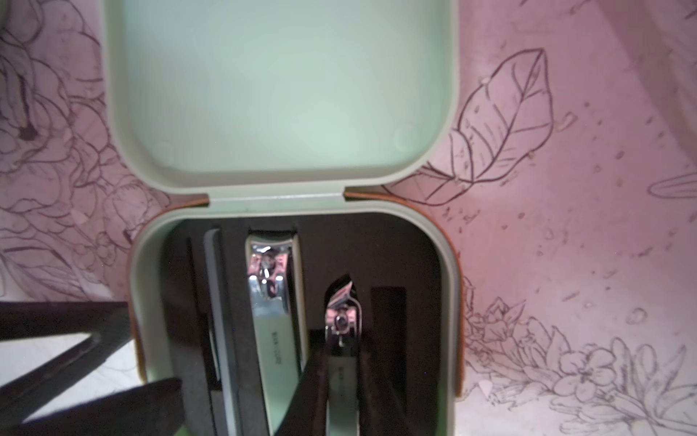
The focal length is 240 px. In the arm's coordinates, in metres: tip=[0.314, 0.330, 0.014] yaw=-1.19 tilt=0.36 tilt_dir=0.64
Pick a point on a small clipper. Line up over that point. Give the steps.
Small clipper: at (274, 283)
Where the gripper would land: (345, 344)
Offset right in the image ≈ -0.022 m
Offset up in the image ≈ 0.030 m
Image right, in the arm's axes = (cos(yaw), sin(yaw)) = (cos(-1.19), sin(-1.19)) = (0.372, -0.928)
Image up, in the arm's axes = (-sin(yaw), cos(yaw)) = (0.928, 0.372)
Move = offset right × image right + offset up × image up = -0.022 × (0.372, -0.928) + 0.030 × (0.928, 0.372) = (0.020, 0.032) m
Goal = tip + move = (0.314, 0.330) + (0.020, 0.032) = (0.334, 0.362) m
Distance to move = √(0.020² + 0.032²) = 0.038 m
Lined up before moving (within 0.02 m)? 0.038 ≥ 0.02, so no
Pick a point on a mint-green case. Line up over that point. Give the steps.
Mint-green case: at (274, 103)
Where the gripper would land: (345, 344)
Offset right in the image ≈ -0.023 m
Offset up in the image ≈ 0.085 m
Image right, in the arm's axes = (cos(yaw), sin(yaw)) = (cos(-1.19), sin(-1.19)) = (0.372, -0.928)
Image up, in the arm's axes = (-sin(yaw), cos(yaw)) = (0.928, 0.372)
Move = offset right × image right + offset up × image up = -0.023 × (0.372, -0.928) + 0.085 × (0.928, 0.372) = (0.070, 0.053) m
Goal = tip + move = (0.314, 0.330) + (0.070, 0.053) = (0.384, 0.383) m
Distance to move = √(0.070² + 0.053²) = 0.088 m
Lined up before moving (within 0.02 m)? 0.088 ≥ 0.02, so no
